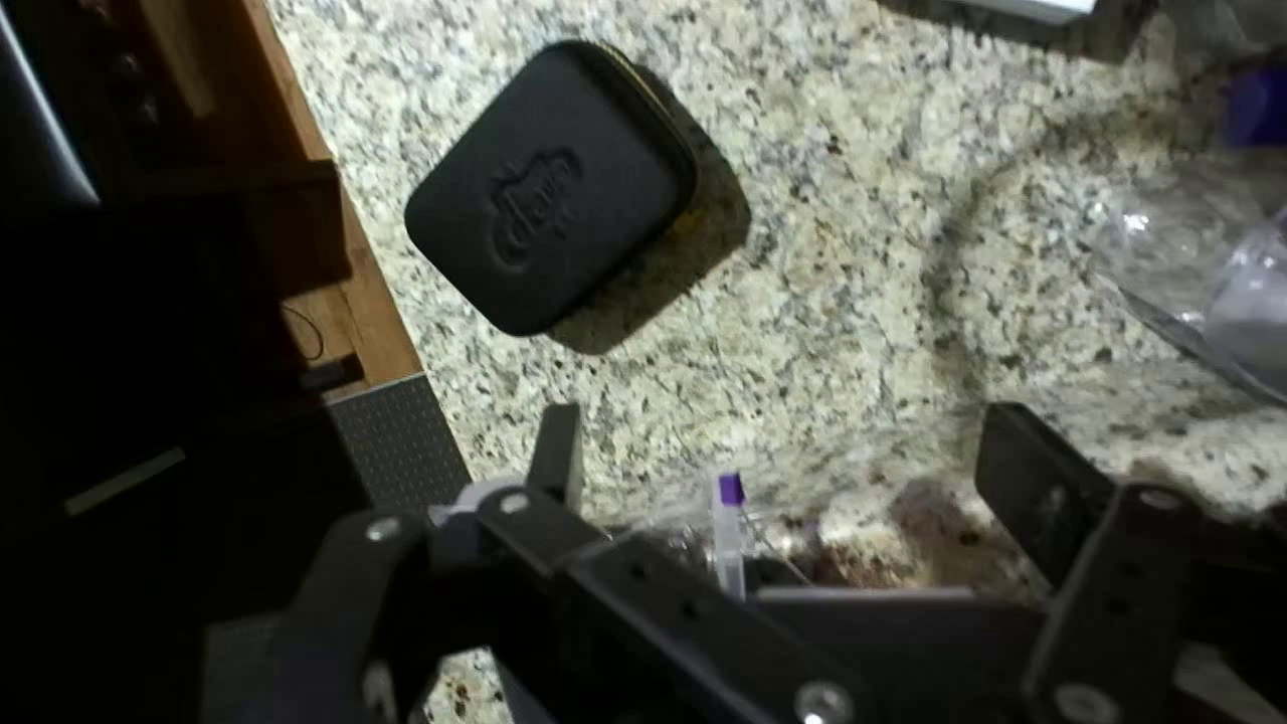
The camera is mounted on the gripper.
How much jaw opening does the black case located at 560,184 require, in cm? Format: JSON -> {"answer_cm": 10.8}
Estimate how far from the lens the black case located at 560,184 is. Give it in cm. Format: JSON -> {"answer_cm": 39.4}
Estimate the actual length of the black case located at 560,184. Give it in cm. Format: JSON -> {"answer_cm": 15.3}
